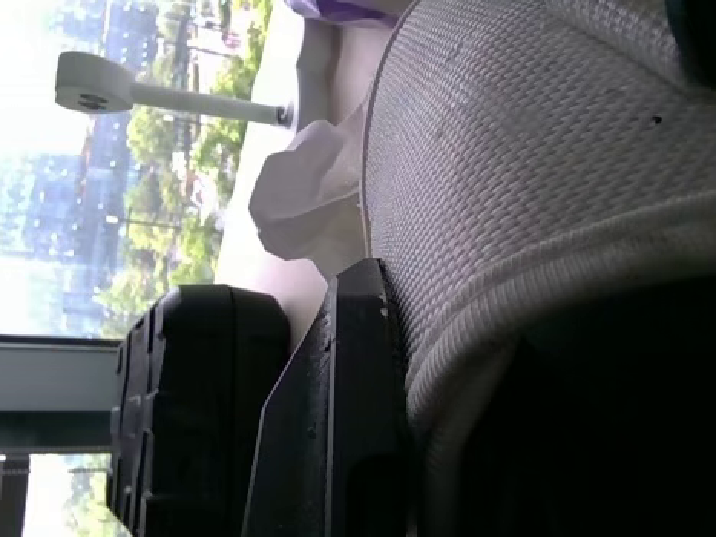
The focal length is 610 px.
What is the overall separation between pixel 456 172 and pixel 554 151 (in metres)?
0.014

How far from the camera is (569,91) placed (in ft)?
0.219

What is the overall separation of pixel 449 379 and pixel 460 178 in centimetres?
2.5

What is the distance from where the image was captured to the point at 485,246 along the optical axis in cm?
6.4

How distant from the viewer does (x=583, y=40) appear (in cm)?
7.0

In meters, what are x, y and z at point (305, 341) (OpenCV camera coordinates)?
(-0.007, 0.009, 0.077)

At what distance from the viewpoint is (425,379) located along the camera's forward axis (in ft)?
0.208

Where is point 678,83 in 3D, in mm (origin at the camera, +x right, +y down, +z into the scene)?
(32, -19, 60)

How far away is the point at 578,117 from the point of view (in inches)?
2.52

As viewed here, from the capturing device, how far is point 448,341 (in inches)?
2.45

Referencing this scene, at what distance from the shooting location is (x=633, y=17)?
0.063 m

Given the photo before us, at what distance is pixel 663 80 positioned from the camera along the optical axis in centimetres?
6.1

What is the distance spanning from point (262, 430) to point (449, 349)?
2.3 centimetres

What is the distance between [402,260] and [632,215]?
0.031m

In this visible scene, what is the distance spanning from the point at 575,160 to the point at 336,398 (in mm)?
34

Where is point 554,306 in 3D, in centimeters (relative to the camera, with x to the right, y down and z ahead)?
(1.9, 0.4, 5.8)

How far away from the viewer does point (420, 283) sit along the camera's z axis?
7.2cm

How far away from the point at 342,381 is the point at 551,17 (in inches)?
2.12
